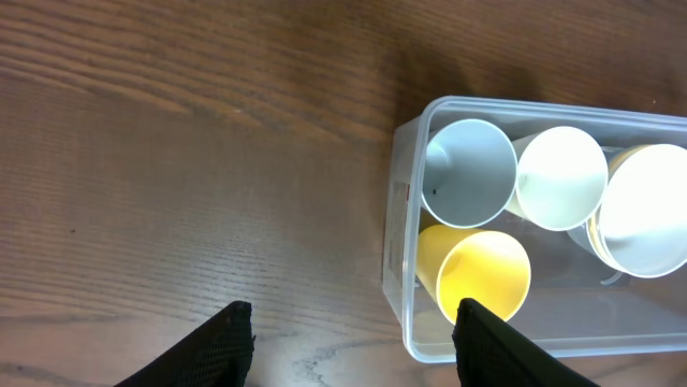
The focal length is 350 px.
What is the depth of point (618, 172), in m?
0.301
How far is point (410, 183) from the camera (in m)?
0.235
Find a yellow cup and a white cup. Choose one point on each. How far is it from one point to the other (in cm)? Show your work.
Yellow cup: at (473, 261), depth: about 30.2 cm
White cup: at (470, 165), depth: about 29.6 cm
Difference in the image plane: about 8.4 cm
Depth difference = 30.2 - 29.6 = 0.6 cm
Distance = sqrt(difference in the image plane^2 + depth difference^2) = sqrt(8.4^2 + 0.6^2) = 8.4 cm
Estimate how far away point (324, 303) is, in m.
0.331
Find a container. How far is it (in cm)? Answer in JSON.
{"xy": [583, 317], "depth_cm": 35.7}
